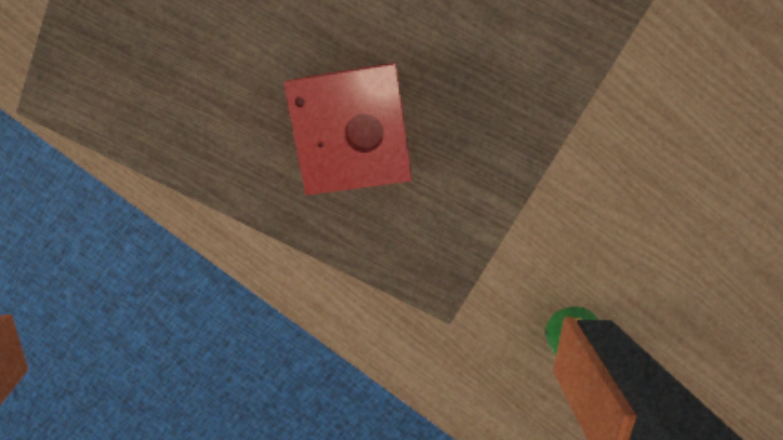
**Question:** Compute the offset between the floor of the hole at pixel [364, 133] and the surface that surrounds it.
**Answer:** ~2.0 centimeters

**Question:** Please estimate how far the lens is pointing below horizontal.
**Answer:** ~71°

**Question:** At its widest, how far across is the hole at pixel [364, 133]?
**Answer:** ~2.9 centimeters

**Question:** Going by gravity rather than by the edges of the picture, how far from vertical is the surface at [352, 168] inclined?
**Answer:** ~90°

